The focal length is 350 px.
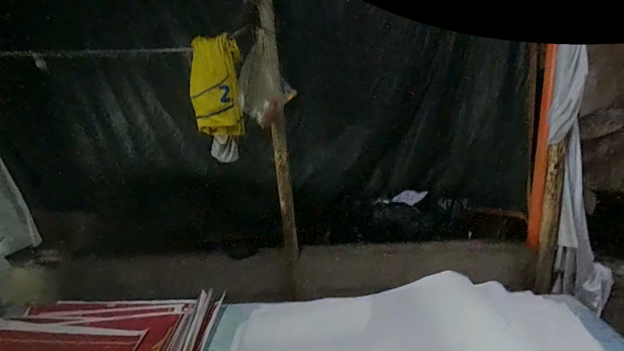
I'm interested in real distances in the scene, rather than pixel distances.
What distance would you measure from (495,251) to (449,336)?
102.7 centimetres

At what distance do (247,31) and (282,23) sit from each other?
0.488 feet

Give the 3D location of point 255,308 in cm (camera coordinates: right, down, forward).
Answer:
(-18.8, 44.2, 115.1)

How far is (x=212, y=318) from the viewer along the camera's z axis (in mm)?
1084

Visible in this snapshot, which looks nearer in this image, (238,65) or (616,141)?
(238,65)

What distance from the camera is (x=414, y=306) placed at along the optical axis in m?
0.931

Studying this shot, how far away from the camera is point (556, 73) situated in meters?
1.358

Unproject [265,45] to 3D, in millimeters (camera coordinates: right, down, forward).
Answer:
(-178, -497, 1321)

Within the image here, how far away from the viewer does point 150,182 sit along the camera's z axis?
1007 millimetres

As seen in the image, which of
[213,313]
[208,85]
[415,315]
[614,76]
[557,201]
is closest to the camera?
[415,315]

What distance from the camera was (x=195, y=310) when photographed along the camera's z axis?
1087 mm

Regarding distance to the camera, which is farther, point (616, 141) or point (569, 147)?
point (616, 141)

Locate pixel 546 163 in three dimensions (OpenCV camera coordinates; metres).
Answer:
(0.993, -0.049, 1.467)

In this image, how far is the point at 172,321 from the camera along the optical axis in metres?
1.104

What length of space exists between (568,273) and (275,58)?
61.40 inches

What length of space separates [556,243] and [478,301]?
0.818m

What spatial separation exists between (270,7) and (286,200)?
773 mm

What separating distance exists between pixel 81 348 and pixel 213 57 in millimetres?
1052

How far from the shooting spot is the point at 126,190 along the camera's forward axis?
38.72 inches

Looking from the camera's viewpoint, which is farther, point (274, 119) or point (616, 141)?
point (616, 141)

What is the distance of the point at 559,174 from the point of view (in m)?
1.435

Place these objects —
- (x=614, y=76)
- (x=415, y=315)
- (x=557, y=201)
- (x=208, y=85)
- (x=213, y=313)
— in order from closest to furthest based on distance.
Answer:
1. (x=415, y=315)
2. (x=213, y=313)
3. (x=208, y=85)
4. (x=557, y=201)
5. (x=614, y=76)

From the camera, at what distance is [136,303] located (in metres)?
1.236
